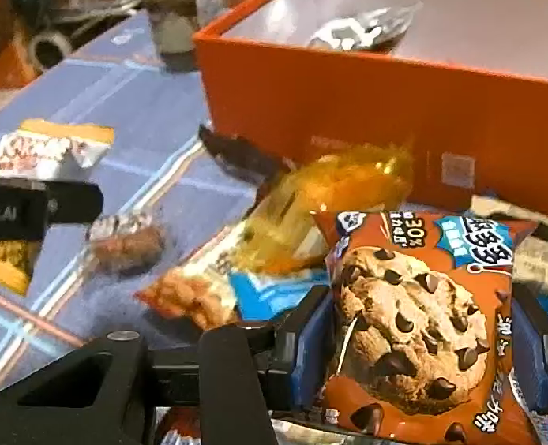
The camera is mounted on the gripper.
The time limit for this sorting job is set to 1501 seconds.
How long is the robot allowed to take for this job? The time limit for this job is 1501 seconds.
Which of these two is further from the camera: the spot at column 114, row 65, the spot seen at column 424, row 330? The spot at column 114, row 65.
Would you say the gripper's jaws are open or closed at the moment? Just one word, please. Closed
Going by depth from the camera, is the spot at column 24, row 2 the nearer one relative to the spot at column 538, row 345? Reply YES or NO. NO.
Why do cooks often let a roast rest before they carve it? To keep the juices in
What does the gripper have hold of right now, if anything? It is holding an orange-brown packet with a picture of a chocolate chip cookie on it.
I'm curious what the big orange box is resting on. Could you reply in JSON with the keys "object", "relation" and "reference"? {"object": "orange box", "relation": "on", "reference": "blue patterned cloth"}
